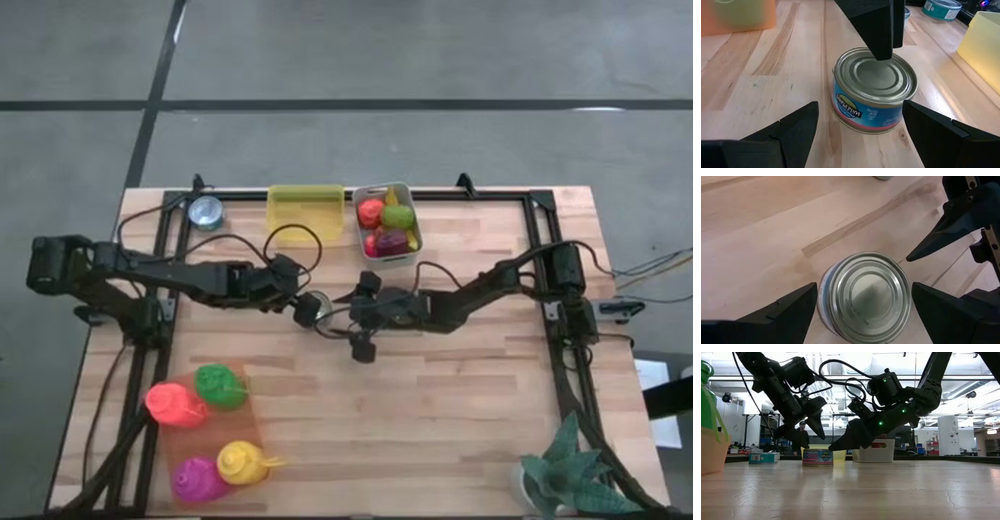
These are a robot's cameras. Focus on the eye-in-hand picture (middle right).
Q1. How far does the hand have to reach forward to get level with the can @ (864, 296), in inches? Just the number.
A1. 0.4

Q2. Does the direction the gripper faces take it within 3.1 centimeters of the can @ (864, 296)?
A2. yes

